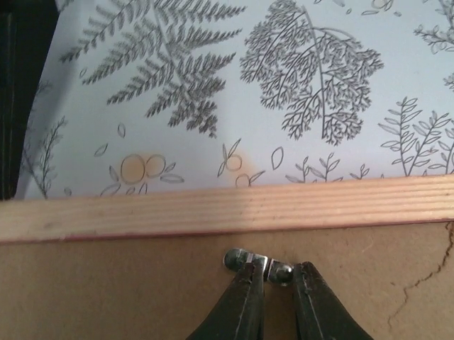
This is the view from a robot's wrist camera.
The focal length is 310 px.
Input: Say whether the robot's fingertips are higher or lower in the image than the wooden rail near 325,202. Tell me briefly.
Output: The robot's fingertips are lower in the image.
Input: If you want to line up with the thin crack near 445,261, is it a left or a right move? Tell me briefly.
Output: Right, judging by the image.
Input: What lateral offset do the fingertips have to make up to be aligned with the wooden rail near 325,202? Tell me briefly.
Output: Around 0.016 meters right.
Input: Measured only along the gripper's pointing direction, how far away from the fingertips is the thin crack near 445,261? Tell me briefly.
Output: Estimated 0.007 meters.
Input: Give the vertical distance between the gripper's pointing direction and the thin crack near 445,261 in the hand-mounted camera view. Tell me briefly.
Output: The thin crack near 445,261 is 0.001 meters up.
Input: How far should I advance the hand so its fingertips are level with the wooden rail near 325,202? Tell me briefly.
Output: Roughly 0.018 meters.
